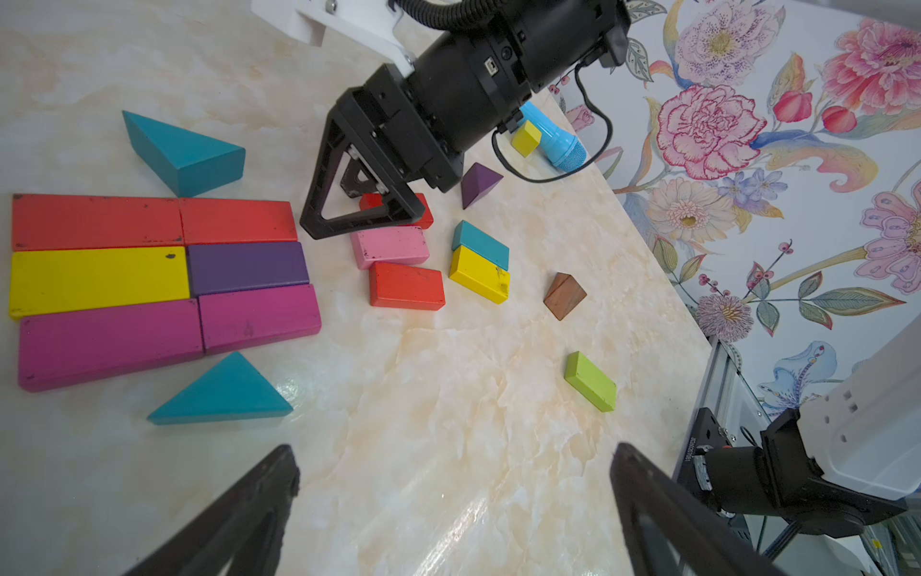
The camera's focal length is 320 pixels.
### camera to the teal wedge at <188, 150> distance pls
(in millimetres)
about 189 mm

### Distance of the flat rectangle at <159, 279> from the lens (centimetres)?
about 16.9 cm

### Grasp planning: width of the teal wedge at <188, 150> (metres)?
about 0.035 m

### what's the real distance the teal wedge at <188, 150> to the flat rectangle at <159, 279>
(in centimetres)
about 7.4 cm

